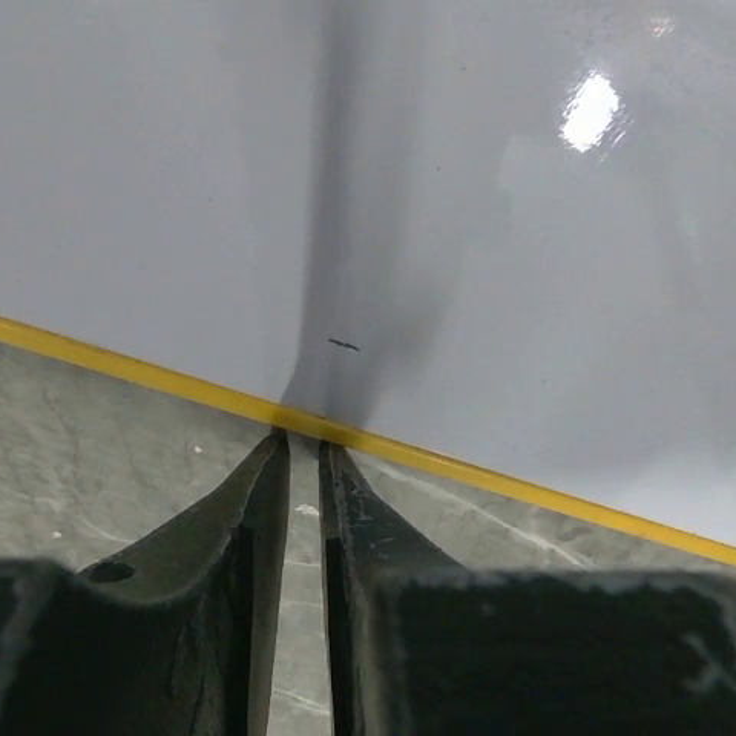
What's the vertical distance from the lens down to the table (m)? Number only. 0.095
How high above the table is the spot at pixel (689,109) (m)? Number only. 0.000
